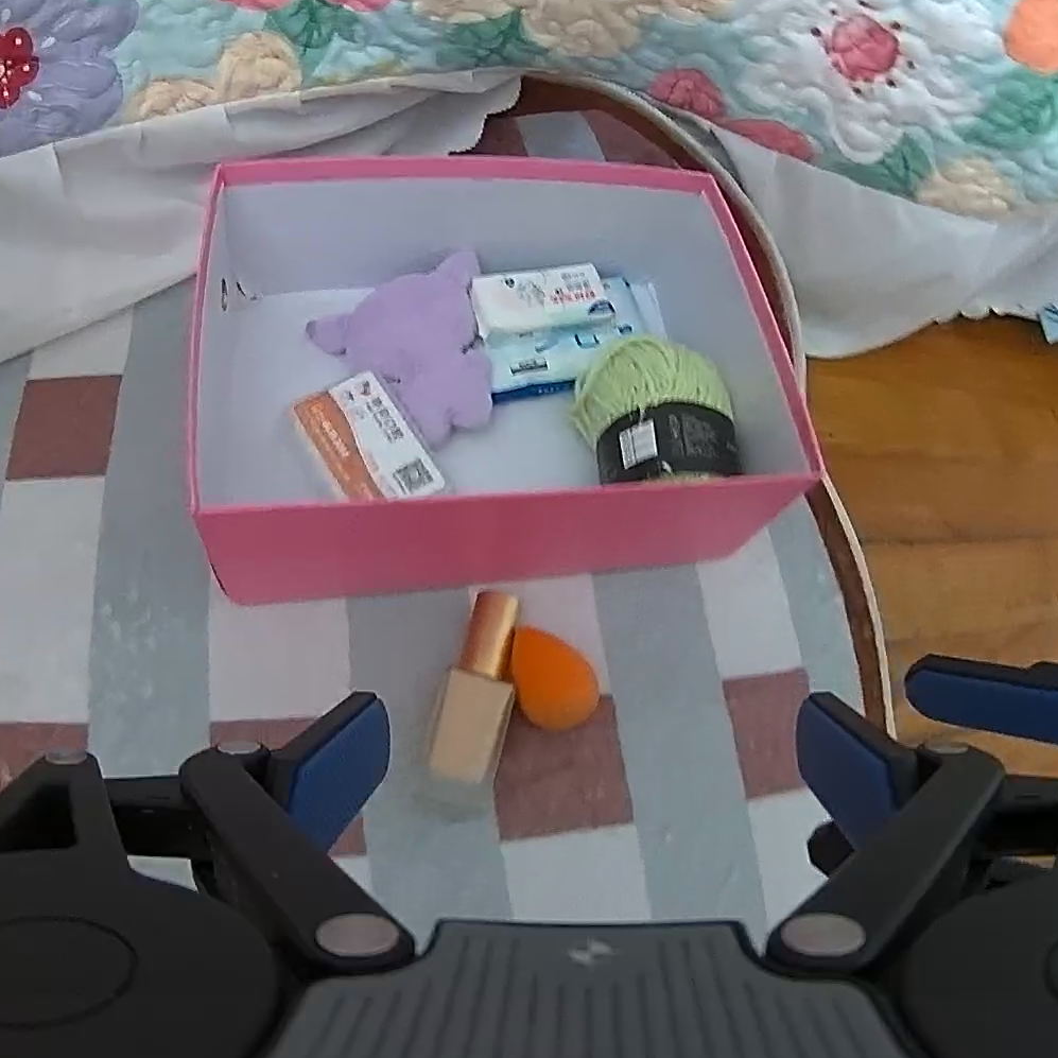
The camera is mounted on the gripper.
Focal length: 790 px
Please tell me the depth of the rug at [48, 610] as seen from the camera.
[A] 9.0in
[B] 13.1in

B

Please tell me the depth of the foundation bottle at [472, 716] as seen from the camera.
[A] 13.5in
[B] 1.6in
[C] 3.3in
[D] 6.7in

A

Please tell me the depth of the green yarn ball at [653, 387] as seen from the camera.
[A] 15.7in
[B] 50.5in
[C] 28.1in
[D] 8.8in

A

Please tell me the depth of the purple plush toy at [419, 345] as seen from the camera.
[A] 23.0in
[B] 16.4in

B

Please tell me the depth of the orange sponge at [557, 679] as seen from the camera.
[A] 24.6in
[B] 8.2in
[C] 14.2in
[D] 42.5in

C

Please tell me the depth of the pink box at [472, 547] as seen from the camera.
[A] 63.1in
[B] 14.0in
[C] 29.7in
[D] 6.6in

B

